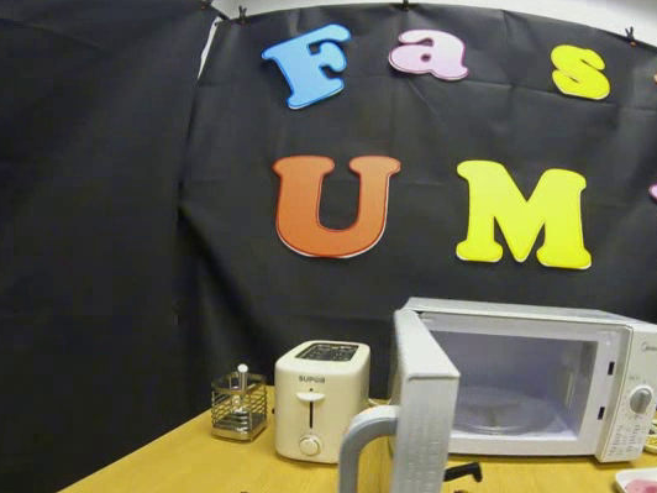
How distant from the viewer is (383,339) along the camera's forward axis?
2.795ft

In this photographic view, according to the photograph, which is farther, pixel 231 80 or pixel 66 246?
pixel 231 80

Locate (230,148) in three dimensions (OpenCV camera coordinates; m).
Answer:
(-0.252, -0.294, 0.978)

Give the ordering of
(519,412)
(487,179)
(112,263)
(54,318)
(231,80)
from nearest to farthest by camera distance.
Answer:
(519,412), (54,318), (112,263), (487,179), (231,80)

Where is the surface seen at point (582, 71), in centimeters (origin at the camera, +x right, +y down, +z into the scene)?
(68.2, -62.9, 86.2)

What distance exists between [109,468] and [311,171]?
2.659 ft

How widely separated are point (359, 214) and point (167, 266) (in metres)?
0.477

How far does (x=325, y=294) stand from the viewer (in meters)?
0.892

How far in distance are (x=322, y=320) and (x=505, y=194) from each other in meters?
0.550

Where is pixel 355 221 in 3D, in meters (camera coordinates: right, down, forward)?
(0.060, -0.066, 0.917)

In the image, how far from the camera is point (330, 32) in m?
1.017

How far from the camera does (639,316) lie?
0.727m

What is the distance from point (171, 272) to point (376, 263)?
19.30 inches

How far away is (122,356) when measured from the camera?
0.762m

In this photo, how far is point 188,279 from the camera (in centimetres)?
93.4

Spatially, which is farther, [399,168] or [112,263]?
[399,168]

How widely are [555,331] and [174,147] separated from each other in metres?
0.942

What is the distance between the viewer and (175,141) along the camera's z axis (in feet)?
3.086

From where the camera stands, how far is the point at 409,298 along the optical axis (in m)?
0.863

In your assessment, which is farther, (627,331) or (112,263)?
(112,263)

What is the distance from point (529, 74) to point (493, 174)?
38.4cm

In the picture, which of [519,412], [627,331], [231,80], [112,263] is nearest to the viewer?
[627,331]

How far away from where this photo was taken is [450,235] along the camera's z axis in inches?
34.65
